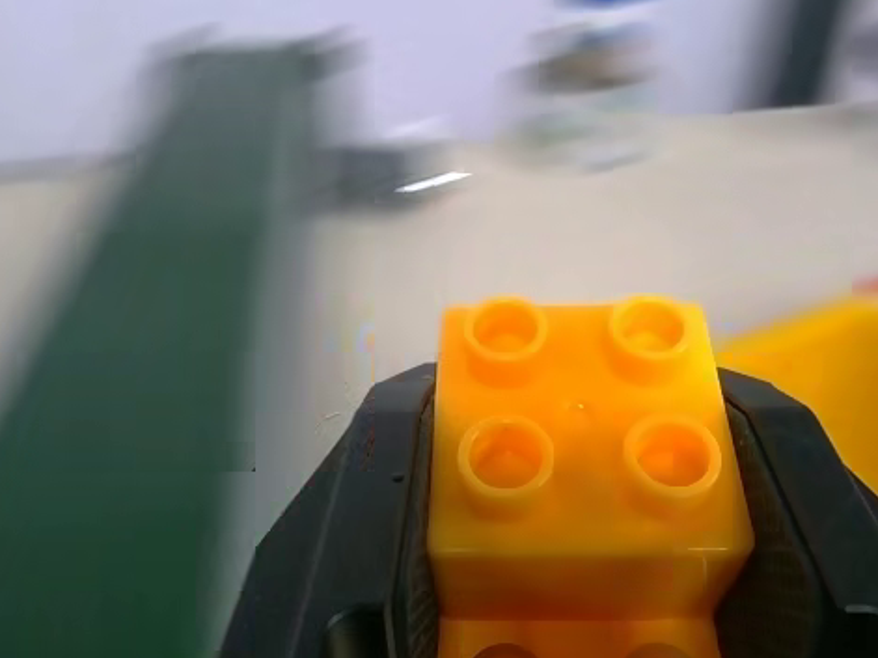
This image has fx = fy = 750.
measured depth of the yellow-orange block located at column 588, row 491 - 74 millimeters
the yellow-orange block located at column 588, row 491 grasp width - 31 millimeters
